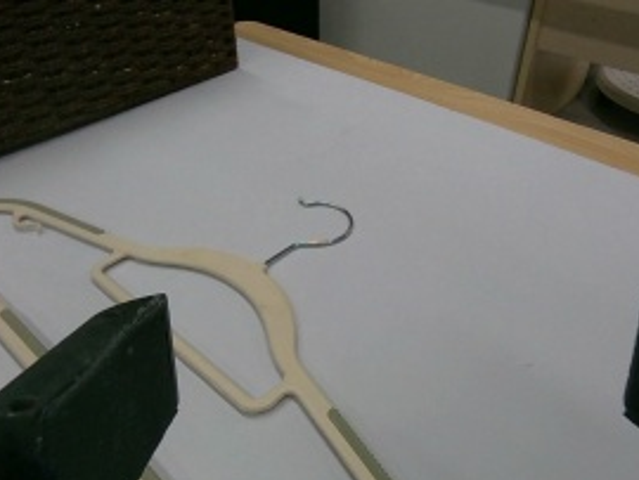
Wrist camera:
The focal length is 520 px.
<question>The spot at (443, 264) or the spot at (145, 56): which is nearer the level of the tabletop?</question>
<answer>The spot at (443, 264).</answer>
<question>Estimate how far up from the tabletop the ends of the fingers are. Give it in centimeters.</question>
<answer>Approx. 12.9cm.</answer>
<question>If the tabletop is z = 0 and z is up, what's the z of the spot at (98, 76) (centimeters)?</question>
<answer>Approx. 3.8cm.</answer>
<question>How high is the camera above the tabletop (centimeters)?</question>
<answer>Approx. 21.1cm.</answer>
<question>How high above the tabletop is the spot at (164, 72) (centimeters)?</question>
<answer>Approx. 2.3cm.</answer>
